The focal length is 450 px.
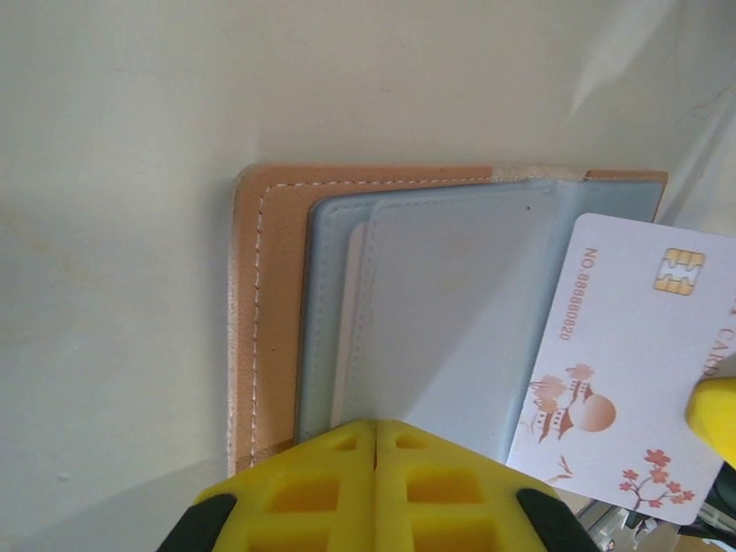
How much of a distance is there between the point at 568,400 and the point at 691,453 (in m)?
0.035

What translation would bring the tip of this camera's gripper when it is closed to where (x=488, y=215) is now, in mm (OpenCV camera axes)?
(24, -48, 4)

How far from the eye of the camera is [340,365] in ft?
0.270

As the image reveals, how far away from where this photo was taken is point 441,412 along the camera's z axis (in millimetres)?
109

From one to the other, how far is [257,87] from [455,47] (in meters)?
0.042

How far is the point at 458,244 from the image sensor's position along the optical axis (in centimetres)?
9.3

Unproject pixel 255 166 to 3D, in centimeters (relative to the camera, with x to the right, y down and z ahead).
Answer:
(-1.7, -1.6, 6.7)

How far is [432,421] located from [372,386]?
2.7cm

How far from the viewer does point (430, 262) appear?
8.9 centimetres

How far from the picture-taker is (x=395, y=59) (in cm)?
7.7

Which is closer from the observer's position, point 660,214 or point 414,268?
point 414,268

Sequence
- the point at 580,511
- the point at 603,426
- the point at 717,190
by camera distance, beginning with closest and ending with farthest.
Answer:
the point at 603,426
the point at 717,190
the point at 580,511

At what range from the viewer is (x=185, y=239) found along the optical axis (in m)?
0.065

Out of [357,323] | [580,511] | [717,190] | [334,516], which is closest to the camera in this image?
[334,516]

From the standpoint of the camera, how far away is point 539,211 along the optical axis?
110 mm

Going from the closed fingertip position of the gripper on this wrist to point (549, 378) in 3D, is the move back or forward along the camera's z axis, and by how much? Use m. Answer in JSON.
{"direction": "forward", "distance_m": 0.038}

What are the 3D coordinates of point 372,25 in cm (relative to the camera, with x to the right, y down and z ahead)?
(0.1, -4.0, 7.2)

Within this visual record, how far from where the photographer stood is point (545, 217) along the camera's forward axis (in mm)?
112

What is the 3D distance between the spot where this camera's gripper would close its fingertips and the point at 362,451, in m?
0.018

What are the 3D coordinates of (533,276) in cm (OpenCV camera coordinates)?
(4.3, 0.0, 11.7)

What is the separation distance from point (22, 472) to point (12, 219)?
35mm

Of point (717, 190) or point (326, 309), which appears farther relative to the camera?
point (717, 190)

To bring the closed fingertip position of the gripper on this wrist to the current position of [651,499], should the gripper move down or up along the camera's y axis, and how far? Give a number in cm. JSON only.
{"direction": "down", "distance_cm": 3.0}

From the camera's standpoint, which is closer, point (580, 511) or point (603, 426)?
point (603, 426)

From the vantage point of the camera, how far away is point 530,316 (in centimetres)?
12.4

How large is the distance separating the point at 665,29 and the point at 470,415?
128 mm

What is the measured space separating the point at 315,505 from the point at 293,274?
0.037m
